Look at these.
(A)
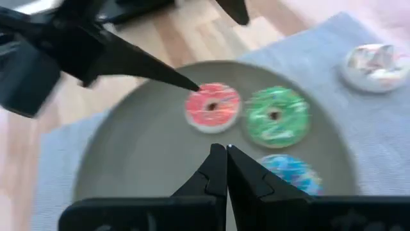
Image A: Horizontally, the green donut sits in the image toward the right.
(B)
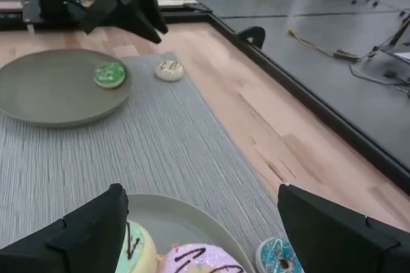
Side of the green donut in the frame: left.
